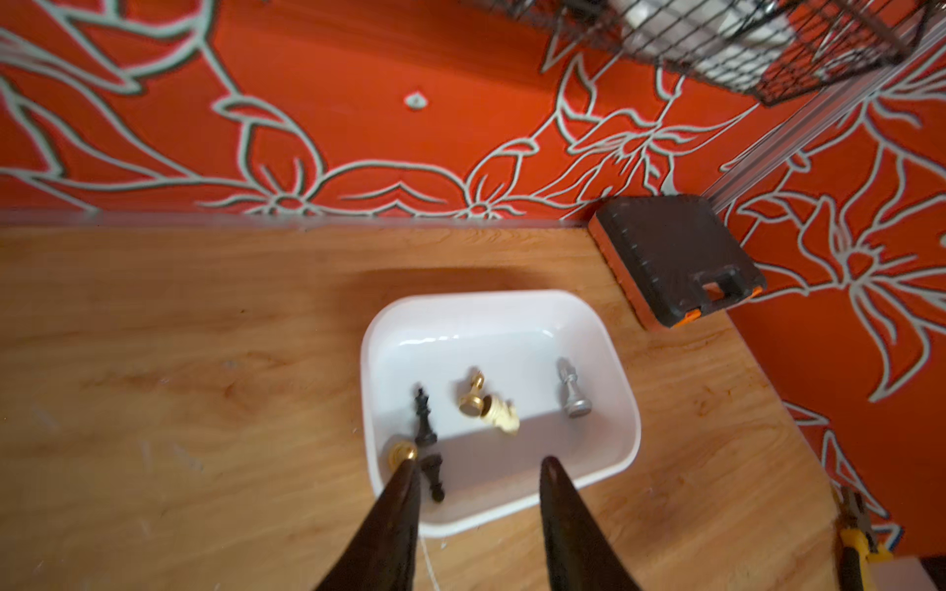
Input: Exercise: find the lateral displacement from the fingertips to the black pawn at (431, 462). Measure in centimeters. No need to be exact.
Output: The lateral move that lines the hand up with the black pawn at (431, 462) is 4 cm left.
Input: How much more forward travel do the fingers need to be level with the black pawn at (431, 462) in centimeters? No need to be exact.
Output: In the pointing direction, the distance still to close between the jaws and the black pawn at (431, 462) is 12 cm.
